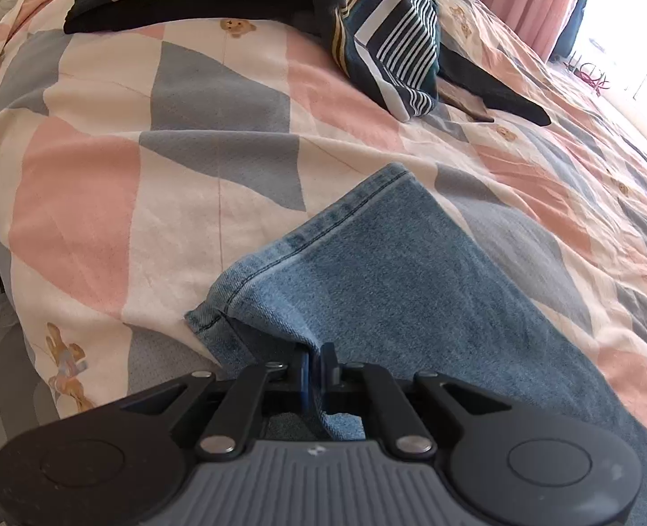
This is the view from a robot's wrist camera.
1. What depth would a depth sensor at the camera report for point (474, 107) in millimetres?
approximately 425 mm
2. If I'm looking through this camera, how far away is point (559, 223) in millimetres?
approximately 306 mm
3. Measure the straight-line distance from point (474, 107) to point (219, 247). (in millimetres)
approximately 434 mm
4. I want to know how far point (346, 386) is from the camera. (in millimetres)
approximately 97 mm
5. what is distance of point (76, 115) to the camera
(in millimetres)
approximately 210 mm
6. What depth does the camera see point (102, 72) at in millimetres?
approximately 222 mm
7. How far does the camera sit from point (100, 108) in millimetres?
approximately 216 mm
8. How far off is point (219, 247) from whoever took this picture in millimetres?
approximately 195 mm
